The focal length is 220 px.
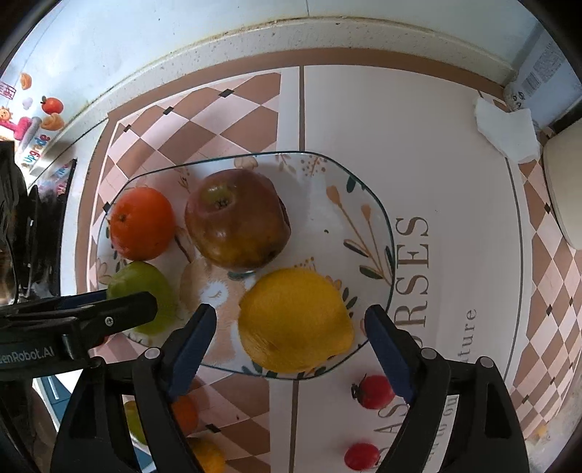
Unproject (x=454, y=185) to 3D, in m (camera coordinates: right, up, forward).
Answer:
(0.144, 0.054, 0.151)

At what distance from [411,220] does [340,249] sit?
0.064m

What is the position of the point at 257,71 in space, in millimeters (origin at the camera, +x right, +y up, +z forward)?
(-36, 199, 195)

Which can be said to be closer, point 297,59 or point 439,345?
point 439,345

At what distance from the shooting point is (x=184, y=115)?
20.5 centimetres

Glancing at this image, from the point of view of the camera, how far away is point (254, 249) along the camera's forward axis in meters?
0.119

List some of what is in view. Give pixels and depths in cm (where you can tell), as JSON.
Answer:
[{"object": "pink-and-brown checked mat", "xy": [181, 120], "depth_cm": 20.5}, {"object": "white speckled tabletop", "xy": [327, 32]}]

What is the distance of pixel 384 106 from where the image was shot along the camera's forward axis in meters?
0.168

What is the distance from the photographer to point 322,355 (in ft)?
0.335

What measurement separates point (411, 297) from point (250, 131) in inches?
7.83

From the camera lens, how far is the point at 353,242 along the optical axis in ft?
0.491

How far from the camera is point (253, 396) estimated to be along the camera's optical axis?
164 mm

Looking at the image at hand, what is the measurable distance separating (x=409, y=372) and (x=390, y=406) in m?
0.132

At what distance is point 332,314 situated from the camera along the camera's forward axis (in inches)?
4.13

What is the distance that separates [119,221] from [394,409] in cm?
27.7

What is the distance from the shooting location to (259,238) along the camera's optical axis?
11.8cm

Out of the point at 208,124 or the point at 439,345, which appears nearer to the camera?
the point at 439,345

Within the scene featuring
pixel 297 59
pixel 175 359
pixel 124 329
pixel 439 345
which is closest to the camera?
pixel 175 359
